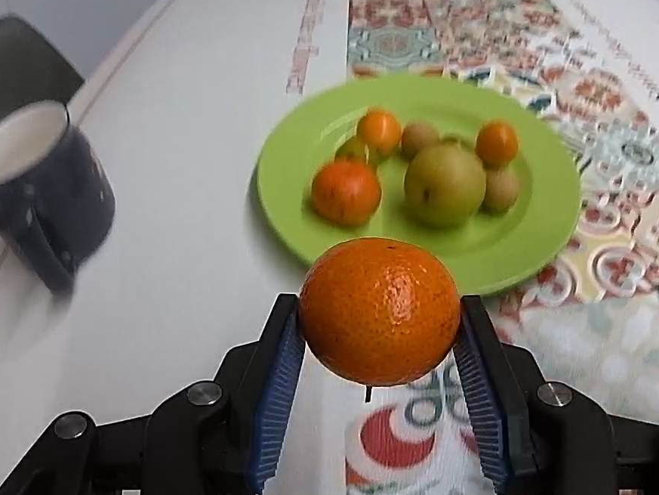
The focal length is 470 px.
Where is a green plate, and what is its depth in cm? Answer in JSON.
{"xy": [309, 236], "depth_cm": 26.9}
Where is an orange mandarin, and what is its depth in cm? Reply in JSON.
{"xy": [380, 311], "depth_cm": 10.0}
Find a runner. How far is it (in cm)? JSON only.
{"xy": [460, 17], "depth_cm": 54.2}
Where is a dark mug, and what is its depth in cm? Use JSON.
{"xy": [41, 190], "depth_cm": 22.0}
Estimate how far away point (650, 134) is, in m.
0.379
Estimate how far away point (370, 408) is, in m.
0.212
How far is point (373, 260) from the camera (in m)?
0.107
